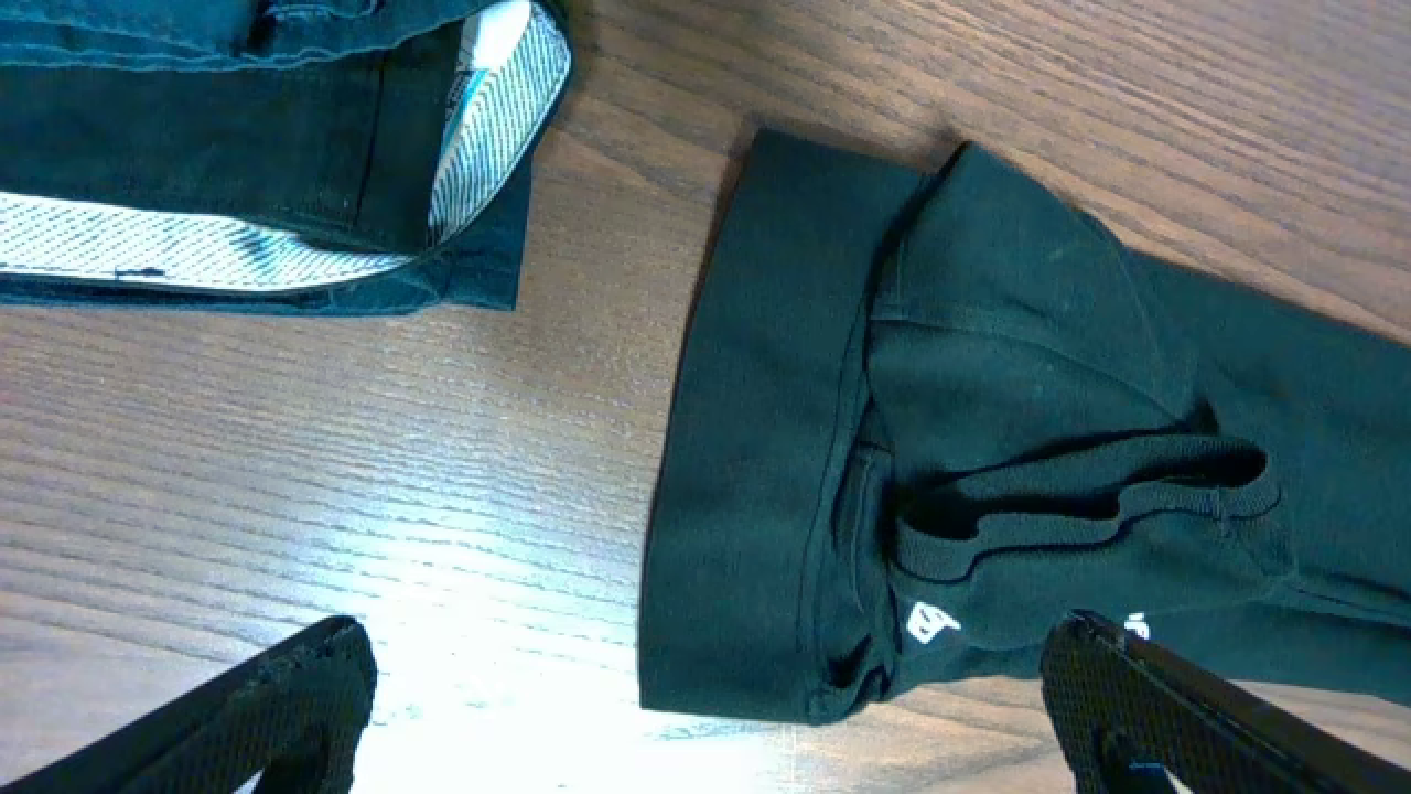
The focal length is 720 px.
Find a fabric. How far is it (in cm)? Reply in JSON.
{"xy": [1017, 428], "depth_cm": 26.7}
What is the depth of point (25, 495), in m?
0.212
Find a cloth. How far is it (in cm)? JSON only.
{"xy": [300, 188], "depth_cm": 16.8}
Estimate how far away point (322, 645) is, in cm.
8.2
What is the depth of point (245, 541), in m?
0.226
